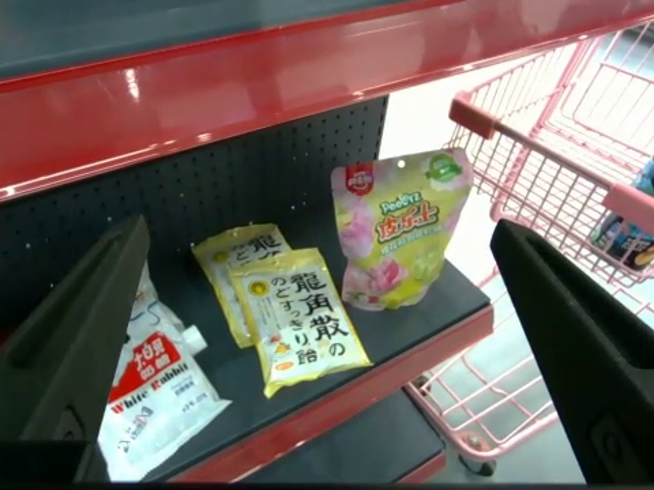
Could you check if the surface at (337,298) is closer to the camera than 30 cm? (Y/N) N
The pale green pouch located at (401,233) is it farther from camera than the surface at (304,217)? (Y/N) N
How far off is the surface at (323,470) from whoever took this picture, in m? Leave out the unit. 0.832
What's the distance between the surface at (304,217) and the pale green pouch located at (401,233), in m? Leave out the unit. 0.221
